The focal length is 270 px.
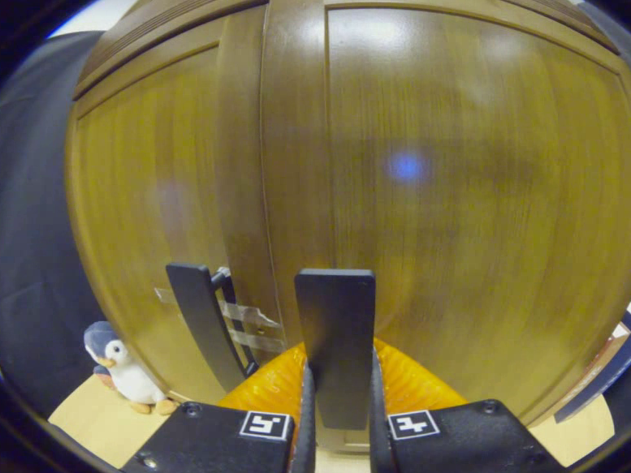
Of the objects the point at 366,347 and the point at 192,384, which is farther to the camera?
the point at 192,384

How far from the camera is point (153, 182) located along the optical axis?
154 mm

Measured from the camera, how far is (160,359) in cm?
24.6

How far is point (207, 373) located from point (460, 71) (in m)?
0.34

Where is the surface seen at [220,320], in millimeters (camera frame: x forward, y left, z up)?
(128, 53, -51)

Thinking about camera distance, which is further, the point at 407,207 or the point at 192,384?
the point at 192,384

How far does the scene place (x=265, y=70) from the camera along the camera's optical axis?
11.2 centimetres

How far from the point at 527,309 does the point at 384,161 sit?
12.9cm

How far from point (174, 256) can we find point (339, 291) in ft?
0.44

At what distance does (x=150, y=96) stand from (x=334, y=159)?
152 millimetres

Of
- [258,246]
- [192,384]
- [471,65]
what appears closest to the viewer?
[471,65]

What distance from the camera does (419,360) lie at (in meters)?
0.14

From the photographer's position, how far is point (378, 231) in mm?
123

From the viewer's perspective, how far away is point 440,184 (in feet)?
0.35

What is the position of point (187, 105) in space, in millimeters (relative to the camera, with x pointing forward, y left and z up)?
(129, 83, 94)

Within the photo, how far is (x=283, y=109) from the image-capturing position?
0.12 metres

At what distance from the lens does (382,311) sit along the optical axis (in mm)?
136

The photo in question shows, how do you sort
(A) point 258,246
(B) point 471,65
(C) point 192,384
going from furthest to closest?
(C) point 192,384
(A) point 258,246
(B) point 471,65

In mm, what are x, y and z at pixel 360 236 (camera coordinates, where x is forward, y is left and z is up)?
(126, -22, 0)

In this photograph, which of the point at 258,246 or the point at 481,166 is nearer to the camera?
the point at 481,166

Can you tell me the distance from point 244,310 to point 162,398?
1.415ft

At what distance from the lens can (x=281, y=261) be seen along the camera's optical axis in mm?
143

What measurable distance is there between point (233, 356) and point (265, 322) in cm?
3.3
